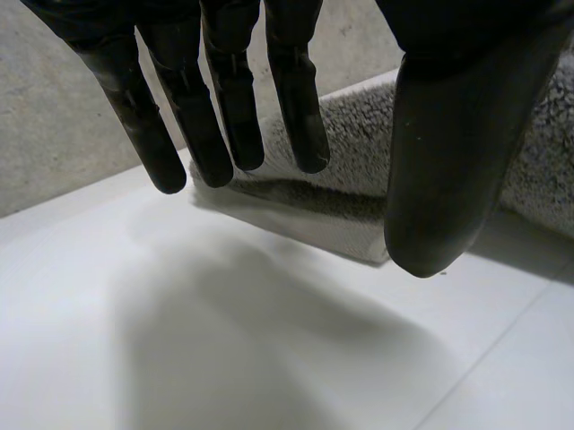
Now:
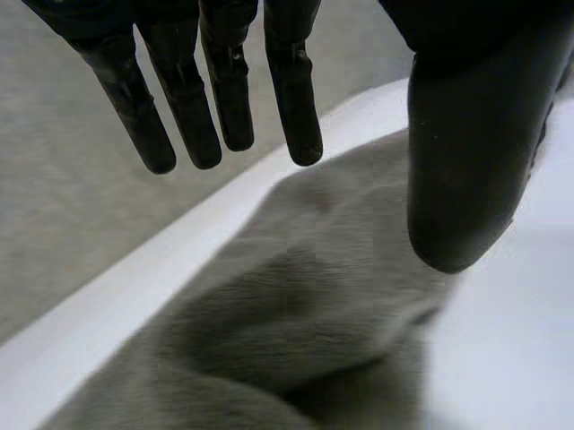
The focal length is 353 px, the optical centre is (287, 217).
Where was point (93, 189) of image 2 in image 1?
[98, 83]
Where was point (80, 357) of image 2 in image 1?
[8, 272]
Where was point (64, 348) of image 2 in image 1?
[1, 256]
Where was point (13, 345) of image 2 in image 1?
out of view
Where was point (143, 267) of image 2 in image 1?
[131, 186]
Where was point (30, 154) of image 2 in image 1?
[26, 17]
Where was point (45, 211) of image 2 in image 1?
[34, 94]
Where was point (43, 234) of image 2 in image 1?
[27, 120]
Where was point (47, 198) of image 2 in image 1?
[39, 78]
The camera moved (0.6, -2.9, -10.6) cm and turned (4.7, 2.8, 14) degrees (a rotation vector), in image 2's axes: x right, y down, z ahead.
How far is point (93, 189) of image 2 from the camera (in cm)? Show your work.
In image 1: (98, 83)
Lens distortion: small
With the camera's turn undone = (98, 83) rotated by (-4.7, -2.8, -14) degrees = (56, 163)
Disparity in x = 56 - 93 = -37 px
Pixels from centre = 56 - 287 = -231 px
Depth = (focal length * move right - pixels from centre * move ahead) / disparity = (353 * 0.6 - (-231) * (-10.6)) / (-37) = (211.8 - 2448.6) / (-37) = -2236.8 / (-37) = 60.5 cm
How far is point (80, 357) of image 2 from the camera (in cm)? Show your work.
In image 1: (8, 272)
Lens distortion: small
With the camera's turn undone = (8, 272) rotated by (-4.7, -2.8, -14) degrees = (-2, 378)
Disparity in x = -2 - 80 = -82 px
Pixels from centre = -2 - 287 = -289 px
Depth = (focal length * move right - pixels from centre * move ahead) / disparity = (353 * 0.6 - (-289) * (-10.6)) / (-82) = (211.8 - 3063.4) / (-82) = -2851.6 / (-82) = 34.8 cm
